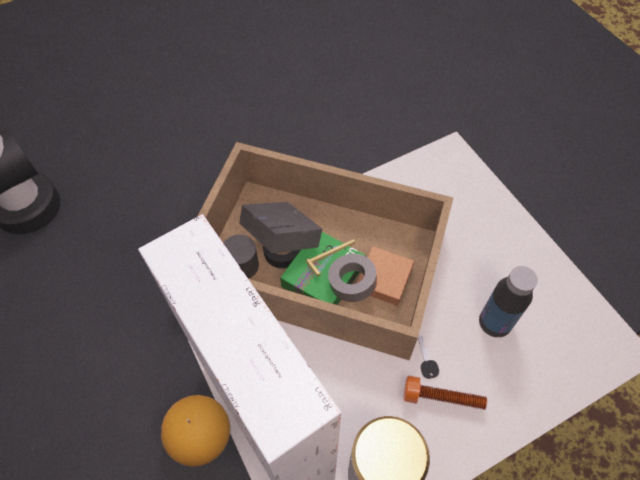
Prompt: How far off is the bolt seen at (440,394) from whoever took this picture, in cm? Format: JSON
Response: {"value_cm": 65.8}

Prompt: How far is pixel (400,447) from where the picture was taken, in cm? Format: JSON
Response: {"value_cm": 54.4}

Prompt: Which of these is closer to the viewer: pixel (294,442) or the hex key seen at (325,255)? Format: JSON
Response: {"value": "pixel (294,442)"}

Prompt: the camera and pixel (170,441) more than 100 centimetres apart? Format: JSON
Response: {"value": false}

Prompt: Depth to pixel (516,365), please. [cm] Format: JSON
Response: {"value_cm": 69.8}

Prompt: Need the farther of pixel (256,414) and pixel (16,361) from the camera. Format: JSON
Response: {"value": "pixel (16,361)"}

